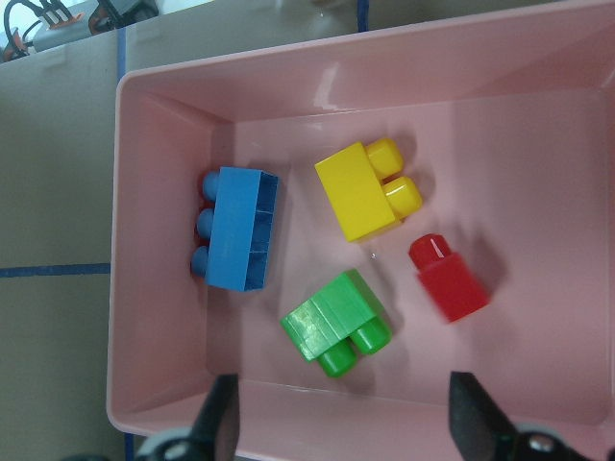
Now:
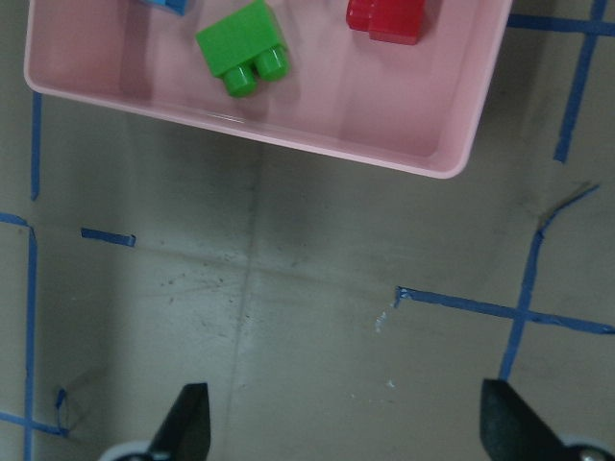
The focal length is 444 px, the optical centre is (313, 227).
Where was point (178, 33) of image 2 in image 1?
[261, 306]
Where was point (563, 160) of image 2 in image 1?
out of view
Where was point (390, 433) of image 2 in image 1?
out of view
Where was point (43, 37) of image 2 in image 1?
[125, 367]
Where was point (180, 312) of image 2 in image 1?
out of view
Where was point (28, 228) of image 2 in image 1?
out of view
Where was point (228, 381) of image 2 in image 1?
out of view
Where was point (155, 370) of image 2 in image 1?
out of view
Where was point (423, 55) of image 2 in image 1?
[554, 292]
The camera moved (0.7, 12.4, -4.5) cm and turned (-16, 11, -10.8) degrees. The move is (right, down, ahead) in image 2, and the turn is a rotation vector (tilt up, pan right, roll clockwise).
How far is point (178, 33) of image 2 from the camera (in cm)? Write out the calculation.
Match in image 1: (261, 306)
Lens distortion: small
Without the rotation = (261, 306) rotated by (16, -11, 10.8) degrees = (169, 162)
Disparity in y = 162 - 33 = 129 px
Pixels from centre = 162 - 227 = -65 px
Depth = (focal length × move down - pixels from centre × move ahead) / disparity = (444 × 12.4 - (-65) × (-4.5)) / 129 = (5505.6 - 292.5) / 129 = 5213.1 / 129 = 40.4 cm
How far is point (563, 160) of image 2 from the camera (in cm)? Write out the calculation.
Match in image 1: out of view, so can't triangulate
Estimated depth ≈ 36.6 cm
